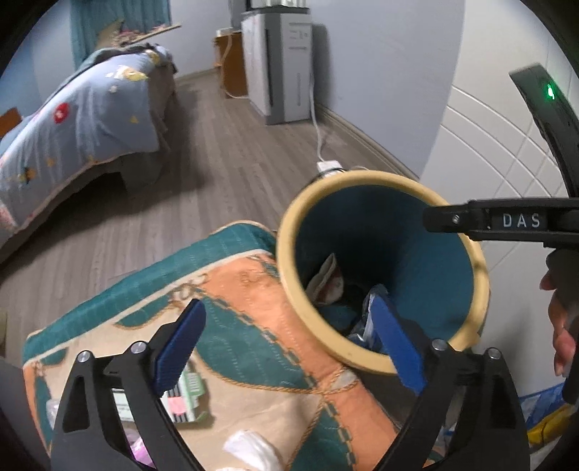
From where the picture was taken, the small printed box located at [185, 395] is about 0.143 m away.
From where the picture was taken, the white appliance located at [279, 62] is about 0.734 m away.
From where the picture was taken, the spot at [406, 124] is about 0.555 m away.
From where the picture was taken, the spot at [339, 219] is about 0.314 m away.
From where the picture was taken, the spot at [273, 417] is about 0.142 m away.
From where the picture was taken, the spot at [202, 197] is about 0.663 m away.
